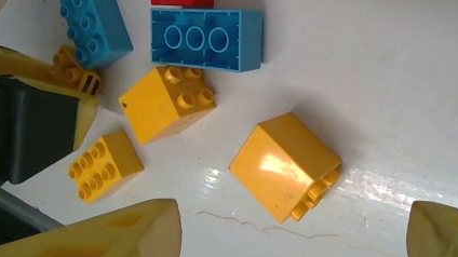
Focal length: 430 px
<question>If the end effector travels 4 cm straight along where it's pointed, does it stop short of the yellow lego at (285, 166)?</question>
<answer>yep</answer>
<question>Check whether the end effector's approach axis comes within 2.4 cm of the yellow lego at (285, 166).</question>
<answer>nope</answer>
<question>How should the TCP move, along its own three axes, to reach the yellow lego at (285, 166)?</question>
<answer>0.4 cm to the left / 5.6 cm down / 8.6 cm forward</answer>
